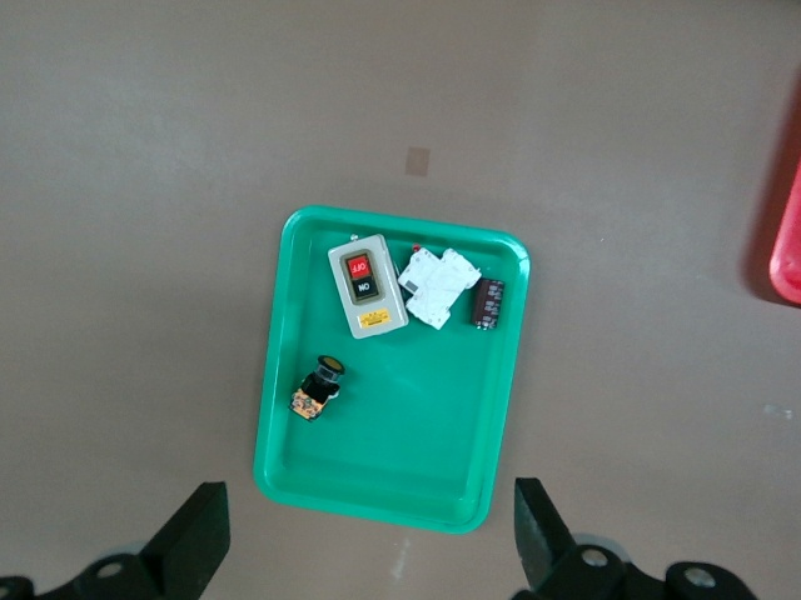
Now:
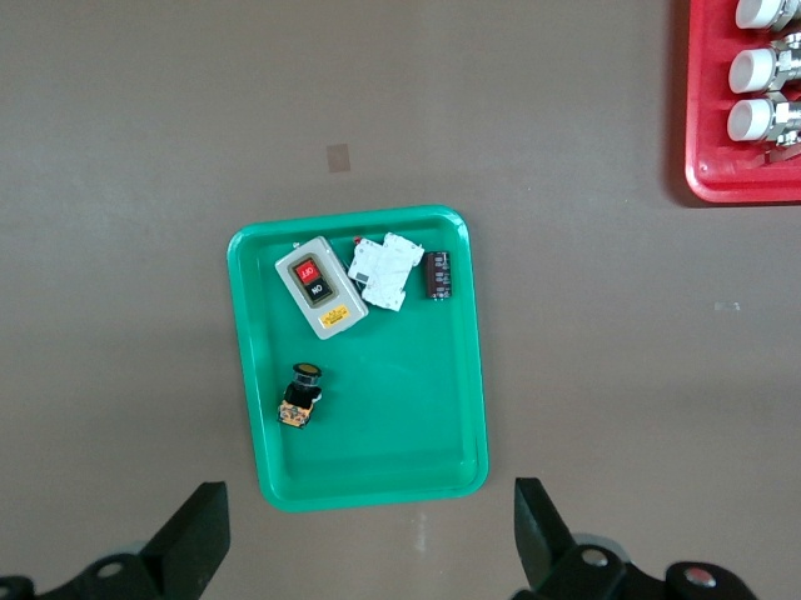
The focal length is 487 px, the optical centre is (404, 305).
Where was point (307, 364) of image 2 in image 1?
[332, 358]
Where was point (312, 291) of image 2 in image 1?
[358, 288]
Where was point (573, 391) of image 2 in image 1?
[594, 457]
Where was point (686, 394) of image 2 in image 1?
[711, 491]
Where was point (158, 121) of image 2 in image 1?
[250, 82]
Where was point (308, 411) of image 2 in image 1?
[321, 406]
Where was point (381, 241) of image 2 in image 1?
[439, 255]
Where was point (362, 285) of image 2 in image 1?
[409, 294]
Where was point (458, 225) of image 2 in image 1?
[521, 259]
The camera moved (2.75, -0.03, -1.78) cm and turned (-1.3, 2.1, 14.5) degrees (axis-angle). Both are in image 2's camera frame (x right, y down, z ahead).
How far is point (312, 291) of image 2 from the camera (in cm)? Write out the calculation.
In image 1: (358, 288)
Lens distortion: small
Corrected for the turn = (358, 288) rotated by (1.3, -2.1, -14.5) degrees = (336, 291)
Parallax in x = 336 - 312 = 24 px
Pixels from centre = 336 - 404 = -68 px
Depth = (focal length * move right - pixels from centre * move ahead) / parallax = (487 * 2.75 - (-68) * (-1.78)) / 24 = (1339.25 - 121.04) / 24 = 1218.21 / 24 = 50.8 cm
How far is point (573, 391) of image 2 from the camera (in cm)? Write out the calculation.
In image 1: (594, 457)
Lens distortion: small
Corrected for the turn = (594, 457) rotated by (1.3, -2.1, -14.5) degrees = (603, 394)
Parallax in x = 603 - 573 = 30 px
Pixels from centre = 603 - 404 = 199 px
Depth = (focal length * move right - pixels from centre * move ahead) / parallax = (487 * 2.75 - 199 * (-1.78)) / 30 = (1339.25 - (-354.22)) / 30 = 1693.47 / 30 = 56.4 cm
